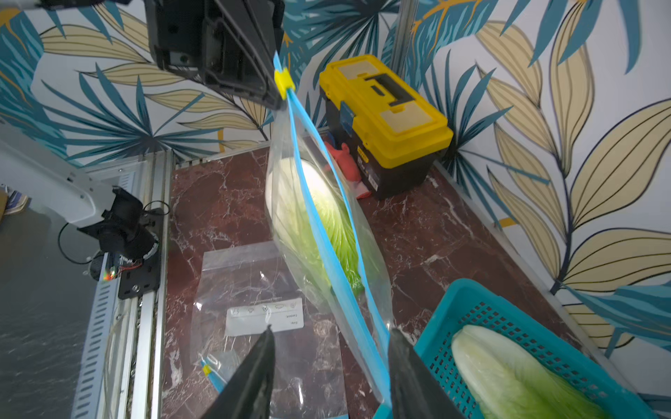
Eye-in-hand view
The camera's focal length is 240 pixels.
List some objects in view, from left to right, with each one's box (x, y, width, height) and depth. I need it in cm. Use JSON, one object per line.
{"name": "yellow and black toolbox", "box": [320, 55, 133, 144], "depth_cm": 46.2}
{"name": "red plastic object", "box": [325, 142, 36, 40], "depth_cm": 61.4}
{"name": "teal plastic basket", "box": [414, 279, 243, 140], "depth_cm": 39.5}
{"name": "green napa cabbage", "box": [452, 325, 158, 94], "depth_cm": 31.9}

